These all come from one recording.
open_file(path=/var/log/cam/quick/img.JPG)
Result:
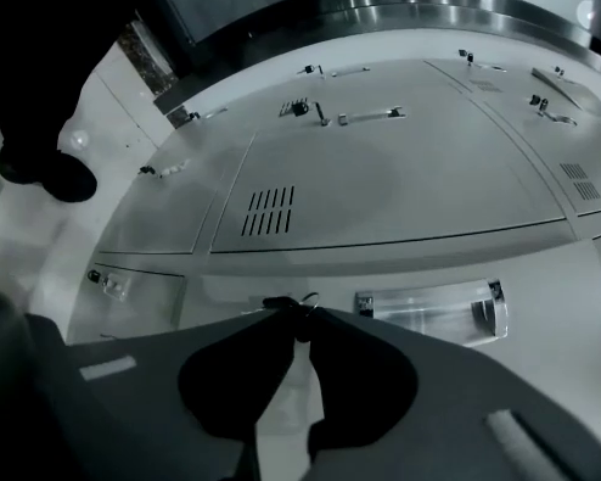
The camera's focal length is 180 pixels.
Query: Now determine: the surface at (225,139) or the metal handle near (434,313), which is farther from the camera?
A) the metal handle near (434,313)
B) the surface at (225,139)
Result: B
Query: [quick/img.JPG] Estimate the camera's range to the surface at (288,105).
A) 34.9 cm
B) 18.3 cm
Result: A
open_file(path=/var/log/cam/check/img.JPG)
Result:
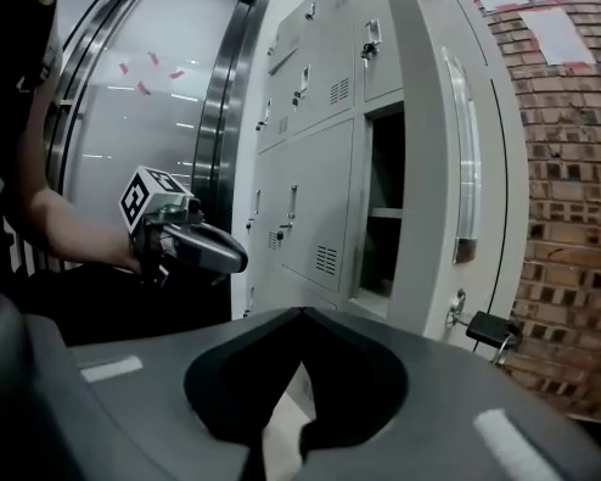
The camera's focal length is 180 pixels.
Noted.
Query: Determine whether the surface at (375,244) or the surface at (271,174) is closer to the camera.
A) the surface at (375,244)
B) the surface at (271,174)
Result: A
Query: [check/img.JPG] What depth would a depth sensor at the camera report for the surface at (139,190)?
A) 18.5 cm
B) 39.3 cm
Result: A
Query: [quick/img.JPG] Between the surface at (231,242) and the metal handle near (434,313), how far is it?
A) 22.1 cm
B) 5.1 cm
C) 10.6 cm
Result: A
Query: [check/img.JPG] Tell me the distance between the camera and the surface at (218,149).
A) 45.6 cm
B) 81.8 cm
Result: B
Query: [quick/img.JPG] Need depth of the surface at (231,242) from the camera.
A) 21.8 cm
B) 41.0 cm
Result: A
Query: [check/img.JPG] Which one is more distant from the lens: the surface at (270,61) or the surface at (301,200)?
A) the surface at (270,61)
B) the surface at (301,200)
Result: A
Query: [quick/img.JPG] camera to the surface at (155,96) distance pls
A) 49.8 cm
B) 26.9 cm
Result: A
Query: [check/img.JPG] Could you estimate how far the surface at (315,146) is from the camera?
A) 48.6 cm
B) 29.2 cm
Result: A
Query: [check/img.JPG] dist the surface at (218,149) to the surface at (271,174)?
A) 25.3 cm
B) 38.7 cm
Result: B
